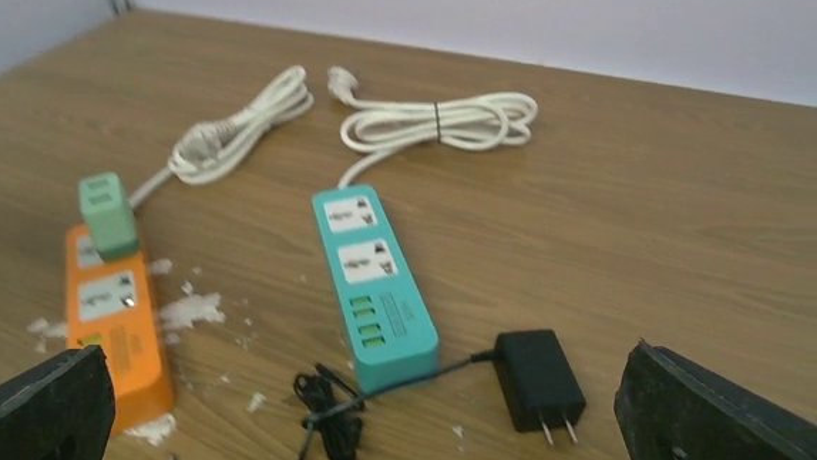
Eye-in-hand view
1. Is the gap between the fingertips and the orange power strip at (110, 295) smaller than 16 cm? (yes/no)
no
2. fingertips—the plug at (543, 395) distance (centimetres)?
around 22.6 cm
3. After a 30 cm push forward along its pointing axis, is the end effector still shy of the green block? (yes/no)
no
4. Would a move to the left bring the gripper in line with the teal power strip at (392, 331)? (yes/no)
no
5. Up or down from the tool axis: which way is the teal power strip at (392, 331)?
down
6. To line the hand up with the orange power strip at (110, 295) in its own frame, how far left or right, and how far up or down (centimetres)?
16.0 cm left, 14.1 cm down
